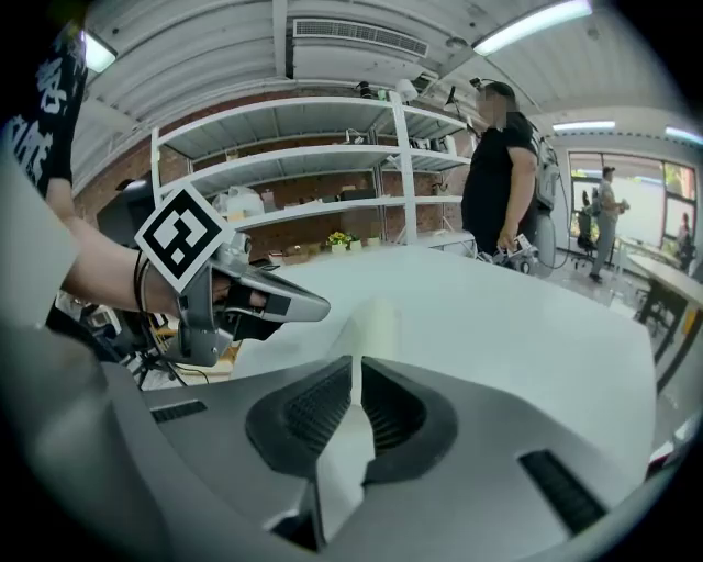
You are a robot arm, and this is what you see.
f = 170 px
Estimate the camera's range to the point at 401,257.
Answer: roughly 0.569 metres
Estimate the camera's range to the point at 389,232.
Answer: roughly 2.003 metres
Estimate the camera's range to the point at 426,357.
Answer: roughly 0.174 metres
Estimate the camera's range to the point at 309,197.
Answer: roughly 1.624 metres
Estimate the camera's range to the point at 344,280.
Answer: roughly 0.434 metres
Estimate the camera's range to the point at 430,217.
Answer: roughly 2.135 metres
